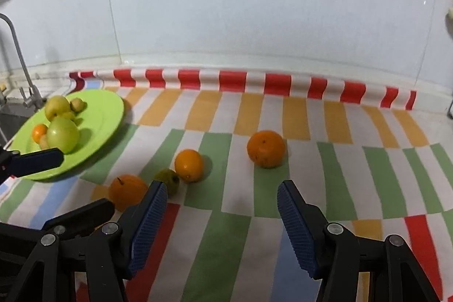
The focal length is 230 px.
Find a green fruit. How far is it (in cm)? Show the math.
Pixel: (166, 176)
Edges: (160, 170), (177, 189)
Size in the image = √((177 − 160)² + (189 − 170)²) = 25 px
True size ≈ 2.5 cm
Distance = focal length × true size ÷ size in the image = 230 × 2.5 ÷ 25 = 23.0 cm
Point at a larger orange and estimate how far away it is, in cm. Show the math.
Pixel: (266, 146)
Edges: (247, 142), (283, 154)
Size in the image = √((283 − 247)² + (154 − 142)²) = 38 px
True size ≈ 4.1 cm
Distance = focal length × true size ÷ size in the image = 230 × 4.1 ÷ 38 = 24.8 cm
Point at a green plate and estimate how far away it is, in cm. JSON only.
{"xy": [97, 123], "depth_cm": 31.3}
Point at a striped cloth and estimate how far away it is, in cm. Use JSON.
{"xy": [221, 278], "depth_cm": 15.1}
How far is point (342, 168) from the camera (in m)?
0.24
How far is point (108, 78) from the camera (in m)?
0.41
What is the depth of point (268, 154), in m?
0.23
